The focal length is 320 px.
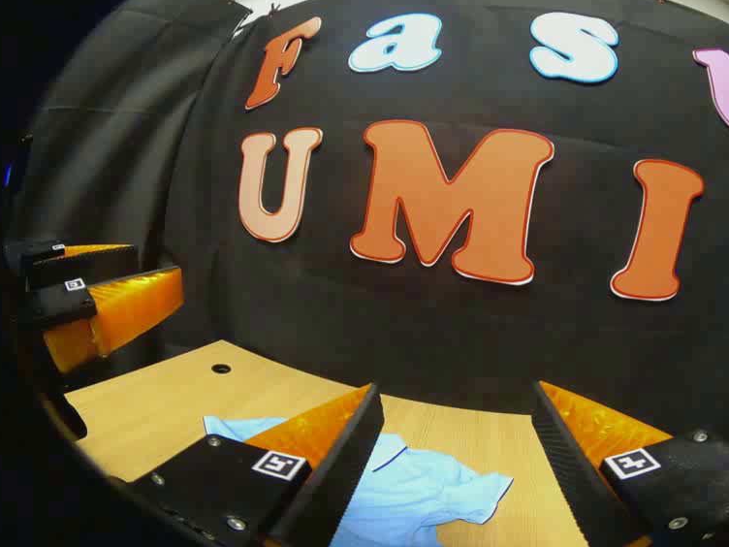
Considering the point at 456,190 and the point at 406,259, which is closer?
the point at 456,190

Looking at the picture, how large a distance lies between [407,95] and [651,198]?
0.53 metres

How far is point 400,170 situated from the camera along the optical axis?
21.42 inches

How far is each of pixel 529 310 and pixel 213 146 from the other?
92.2cm

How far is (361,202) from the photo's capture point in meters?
0.59

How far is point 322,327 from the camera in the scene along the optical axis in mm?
681

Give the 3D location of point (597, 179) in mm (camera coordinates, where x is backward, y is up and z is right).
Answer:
(-401, 185, 393)

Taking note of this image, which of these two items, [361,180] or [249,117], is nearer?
[361,180]

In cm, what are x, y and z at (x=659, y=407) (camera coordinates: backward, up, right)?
(-39.7, -38.0, 62.0)

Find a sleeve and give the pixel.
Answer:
[476,490]

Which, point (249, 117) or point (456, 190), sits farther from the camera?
point (249, 117)

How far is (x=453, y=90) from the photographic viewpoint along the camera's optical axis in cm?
48.6

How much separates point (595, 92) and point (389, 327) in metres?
0.68

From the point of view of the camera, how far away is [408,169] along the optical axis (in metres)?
0.54

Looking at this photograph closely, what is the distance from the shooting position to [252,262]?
0.73m

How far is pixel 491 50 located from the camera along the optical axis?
0.44 meters

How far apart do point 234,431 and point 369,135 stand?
0.68 m

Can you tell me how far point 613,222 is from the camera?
0.40 meters

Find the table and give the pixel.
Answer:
(161,410)
